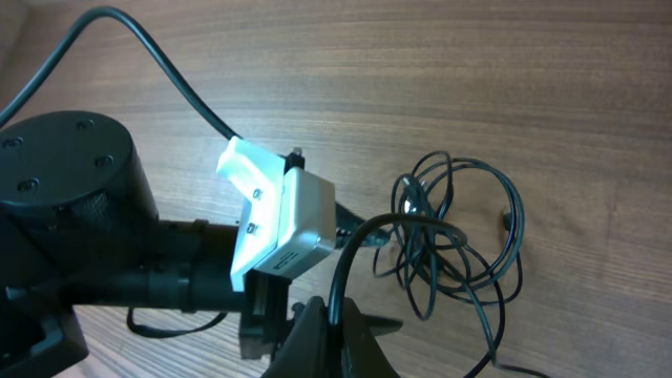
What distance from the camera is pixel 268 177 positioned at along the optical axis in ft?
0.52

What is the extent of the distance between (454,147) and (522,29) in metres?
0.16

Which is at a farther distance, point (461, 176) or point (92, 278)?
point (461, 176)

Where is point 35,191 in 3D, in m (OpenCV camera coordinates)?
(-0.117, 0.001, 0.132)

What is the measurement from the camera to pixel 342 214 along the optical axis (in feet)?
0.79

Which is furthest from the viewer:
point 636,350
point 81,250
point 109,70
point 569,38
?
point 109,70

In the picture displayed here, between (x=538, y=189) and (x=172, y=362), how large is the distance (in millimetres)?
462

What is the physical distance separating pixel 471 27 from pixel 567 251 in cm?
27.1

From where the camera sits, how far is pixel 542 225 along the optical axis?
0.33 meters

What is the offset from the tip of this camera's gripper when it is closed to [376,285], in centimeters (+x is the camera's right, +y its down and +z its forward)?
(4.7, 6.8, 26.6)

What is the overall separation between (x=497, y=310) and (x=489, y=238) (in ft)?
0.22

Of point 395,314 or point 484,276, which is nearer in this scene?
point 484,276

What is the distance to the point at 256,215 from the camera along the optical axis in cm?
16.1

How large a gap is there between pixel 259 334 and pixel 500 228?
0.853 ft

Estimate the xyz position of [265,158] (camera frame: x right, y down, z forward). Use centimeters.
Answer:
(-3.2, -1.5, 16.5)

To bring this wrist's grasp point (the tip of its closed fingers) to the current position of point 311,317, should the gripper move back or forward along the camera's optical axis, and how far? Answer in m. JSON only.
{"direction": "back", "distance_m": 0.017}

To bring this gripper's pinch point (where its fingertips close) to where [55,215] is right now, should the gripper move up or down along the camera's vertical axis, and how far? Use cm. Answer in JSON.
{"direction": "up", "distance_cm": 2.4}

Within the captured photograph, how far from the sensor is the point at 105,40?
64.7 cm

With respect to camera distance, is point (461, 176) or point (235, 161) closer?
point (235, 161)

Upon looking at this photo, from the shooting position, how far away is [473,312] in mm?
325

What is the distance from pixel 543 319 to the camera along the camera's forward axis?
0.30m

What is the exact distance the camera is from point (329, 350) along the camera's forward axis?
0.255ft

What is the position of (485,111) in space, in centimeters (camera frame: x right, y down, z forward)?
(16.8, -8.4, 37.1)

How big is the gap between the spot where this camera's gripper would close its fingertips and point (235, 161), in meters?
0.09

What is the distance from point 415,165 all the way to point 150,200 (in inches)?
10.94

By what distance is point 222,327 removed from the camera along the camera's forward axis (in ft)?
1.34

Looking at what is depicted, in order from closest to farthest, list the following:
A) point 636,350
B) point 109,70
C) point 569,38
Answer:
1. point 636,350
2. point 569,38
3. point 109,70
